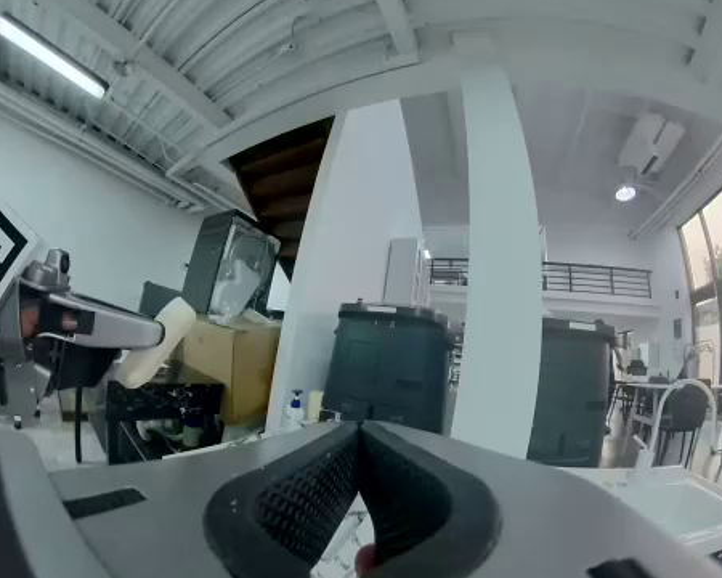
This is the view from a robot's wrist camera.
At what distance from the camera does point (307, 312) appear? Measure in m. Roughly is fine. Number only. 1.2
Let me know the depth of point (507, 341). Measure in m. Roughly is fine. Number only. 0.6
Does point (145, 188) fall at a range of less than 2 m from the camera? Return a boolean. False
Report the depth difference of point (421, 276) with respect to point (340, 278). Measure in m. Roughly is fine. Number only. 1.0
